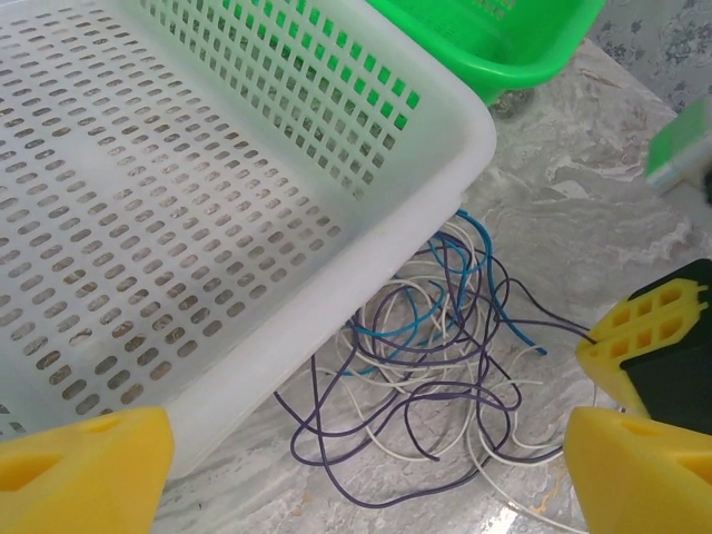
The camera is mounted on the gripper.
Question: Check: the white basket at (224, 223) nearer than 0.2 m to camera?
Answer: No.

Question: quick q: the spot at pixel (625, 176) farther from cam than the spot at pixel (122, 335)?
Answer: Yes.

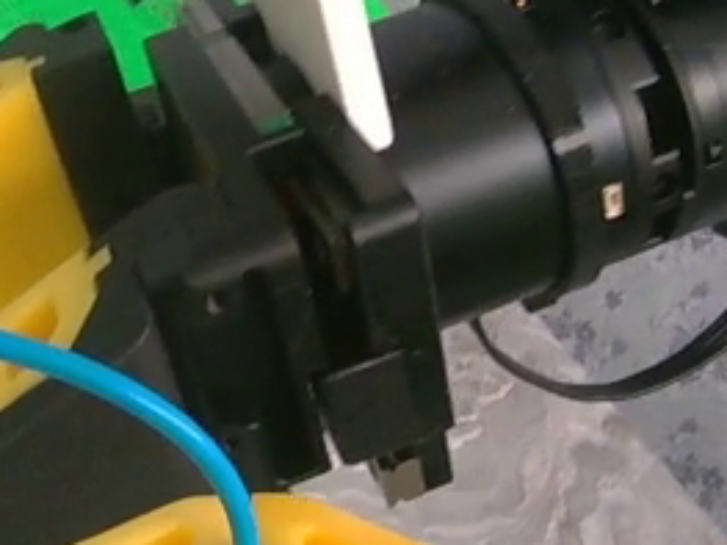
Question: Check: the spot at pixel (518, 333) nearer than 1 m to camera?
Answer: Yes.

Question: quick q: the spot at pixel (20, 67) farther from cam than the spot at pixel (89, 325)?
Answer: Yes.

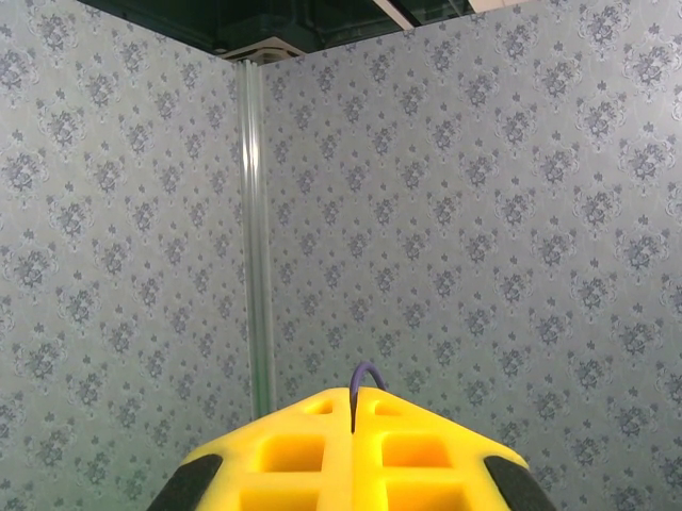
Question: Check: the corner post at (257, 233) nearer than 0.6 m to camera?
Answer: No.

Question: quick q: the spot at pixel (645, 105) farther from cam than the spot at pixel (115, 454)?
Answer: No.

